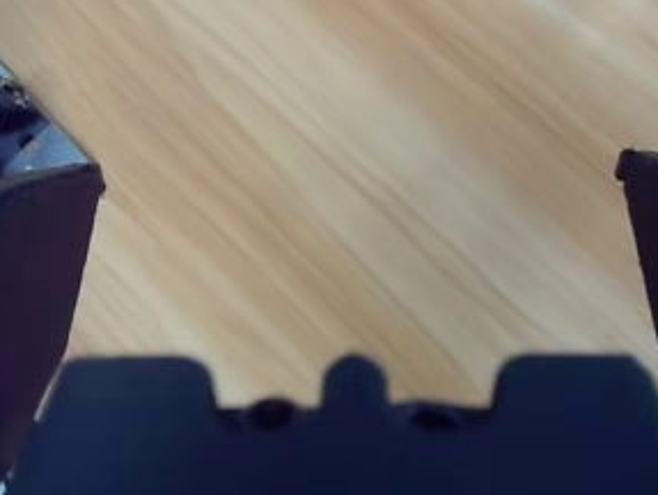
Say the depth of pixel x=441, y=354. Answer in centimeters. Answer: Around 32 cm.
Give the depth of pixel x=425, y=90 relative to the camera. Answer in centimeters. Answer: I'd say 34 cm.
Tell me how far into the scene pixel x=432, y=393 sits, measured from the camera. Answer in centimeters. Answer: Around 32 cm.
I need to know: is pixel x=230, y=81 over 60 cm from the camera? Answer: no
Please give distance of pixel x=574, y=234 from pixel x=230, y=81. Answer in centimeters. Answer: I'd say 19 cm.
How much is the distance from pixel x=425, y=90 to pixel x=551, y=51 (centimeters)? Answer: Around 6 cm, point to point.
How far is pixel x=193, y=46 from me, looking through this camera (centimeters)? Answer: The depth is 37 cm.
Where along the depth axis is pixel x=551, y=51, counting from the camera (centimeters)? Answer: It's 33 cm away.
